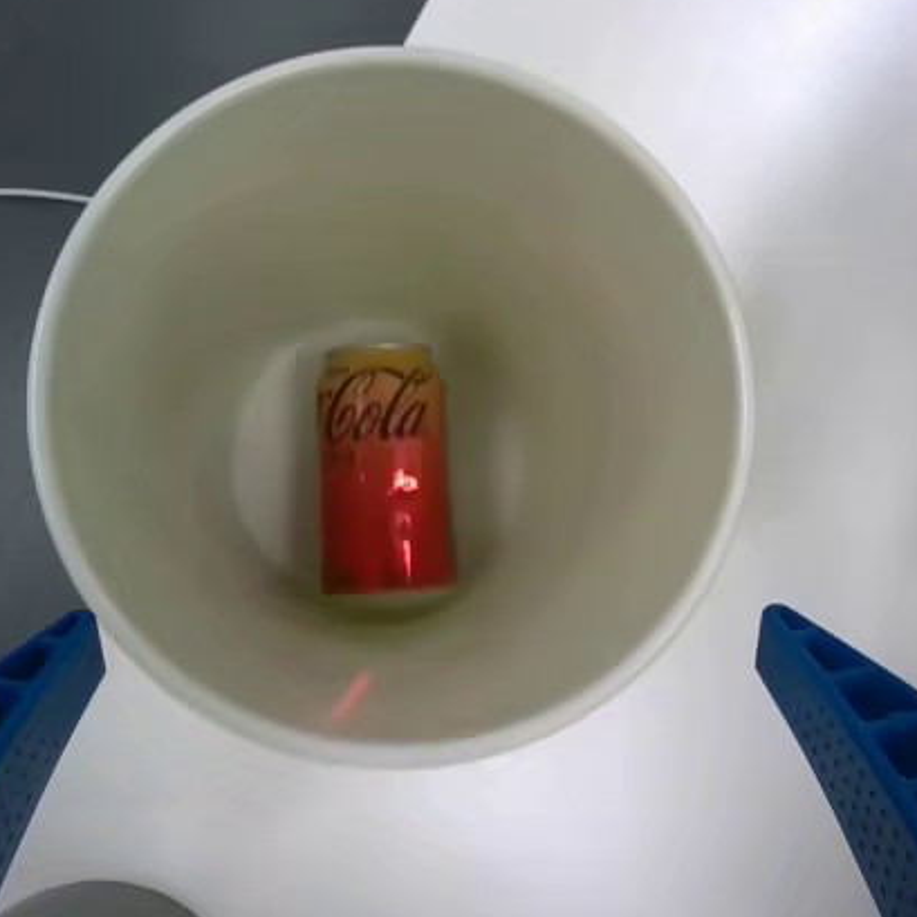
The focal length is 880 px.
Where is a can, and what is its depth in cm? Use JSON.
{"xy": [384, 510], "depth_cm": 38.2}
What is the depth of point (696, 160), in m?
0.551
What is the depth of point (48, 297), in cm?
23.8
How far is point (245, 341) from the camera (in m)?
0.424
